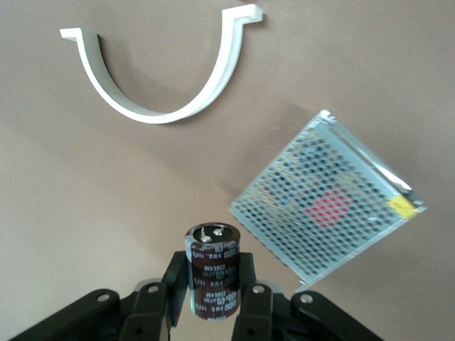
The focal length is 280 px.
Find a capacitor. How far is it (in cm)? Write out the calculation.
Position in the image: (212, 245)
Edges: (212, 222), (212, 320)
Size in the image = 320 - 222 = 98 px
Real size: about 5.3 cm
Distance = focal length * real size / size in the image = 280 * 5.3 / 98 = 15.1 cm
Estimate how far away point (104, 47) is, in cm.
28.4
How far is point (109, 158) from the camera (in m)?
0.327
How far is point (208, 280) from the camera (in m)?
0.143
